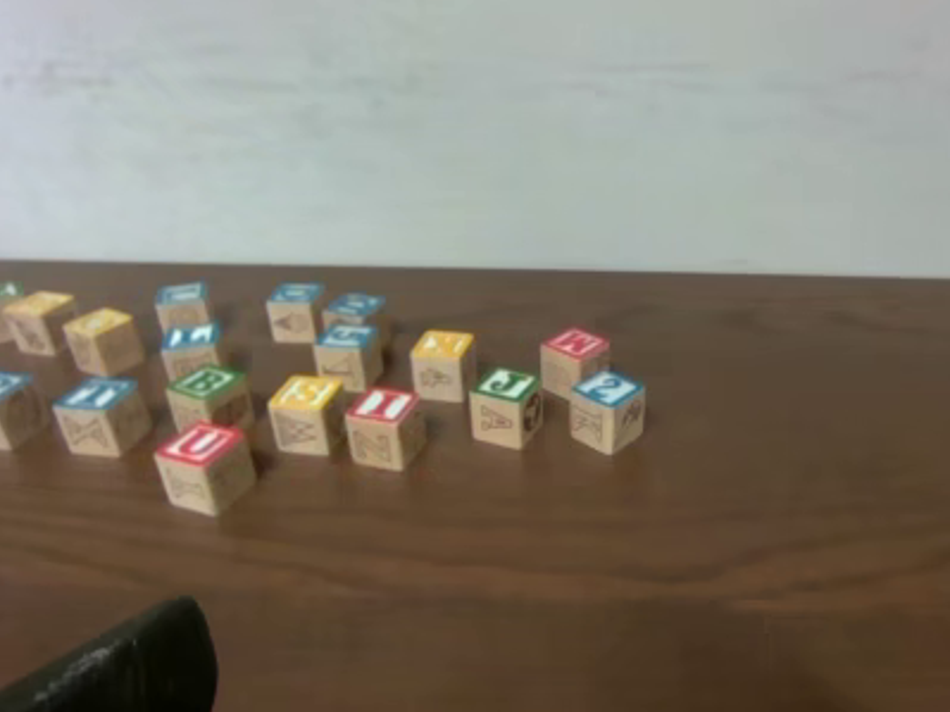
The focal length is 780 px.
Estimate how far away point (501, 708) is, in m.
0.278
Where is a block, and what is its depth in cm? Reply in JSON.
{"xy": [205, 465], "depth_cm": 35.3}
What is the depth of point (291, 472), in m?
0.396
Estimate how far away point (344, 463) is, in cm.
40.2
